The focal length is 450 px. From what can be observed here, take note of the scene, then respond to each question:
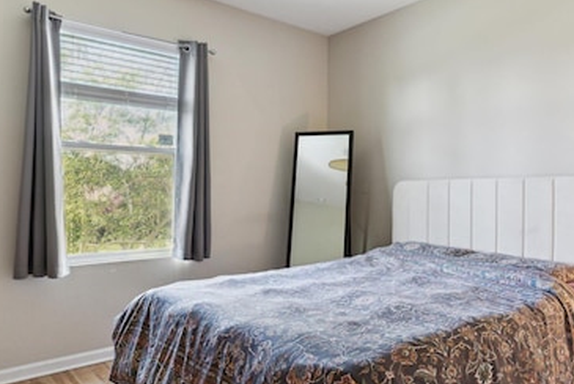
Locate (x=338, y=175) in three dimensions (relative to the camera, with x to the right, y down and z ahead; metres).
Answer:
(0.48, -0.15, 3.95)

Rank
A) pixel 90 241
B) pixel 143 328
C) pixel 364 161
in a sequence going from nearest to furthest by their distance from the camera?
pixel 143 328 < pixel 90 241 < pixel 364 161

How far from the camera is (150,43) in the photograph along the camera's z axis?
3.53 m

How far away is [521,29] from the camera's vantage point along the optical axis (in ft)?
9.72

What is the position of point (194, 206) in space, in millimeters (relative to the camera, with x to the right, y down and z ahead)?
(-708, 117, 3586)

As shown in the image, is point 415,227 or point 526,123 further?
point 415,227

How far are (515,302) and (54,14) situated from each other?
10.6 feet

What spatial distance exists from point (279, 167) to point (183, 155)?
38.3 inches

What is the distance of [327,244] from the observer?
3927mm

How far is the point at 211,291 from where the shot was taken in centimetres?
221

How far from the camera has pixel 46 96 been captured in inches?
118

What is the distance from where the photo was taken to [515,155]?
9.78ft

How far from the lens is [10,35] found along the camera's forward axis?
9.89 feet

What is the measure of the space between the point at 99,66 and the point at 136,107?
0.37 meters

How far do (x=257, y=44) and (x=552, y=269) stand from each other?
120 inches

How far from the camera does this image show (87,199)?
3.37 metres

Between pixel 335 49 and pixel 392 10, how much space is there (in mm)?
804

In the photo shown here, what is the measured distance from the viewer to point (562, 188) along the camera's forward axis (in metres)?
2.57

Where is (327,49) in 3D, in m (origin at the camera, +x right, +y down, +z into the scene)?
(0.44, -1.48, 4.62)

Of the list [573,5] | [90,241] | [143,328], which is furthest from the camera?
[90,241]

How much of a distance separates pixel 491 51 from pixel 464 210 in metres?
1.18

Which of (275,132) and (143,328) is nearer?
(143,328)

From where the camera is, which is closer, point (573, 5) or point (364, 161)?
point (573, 5)
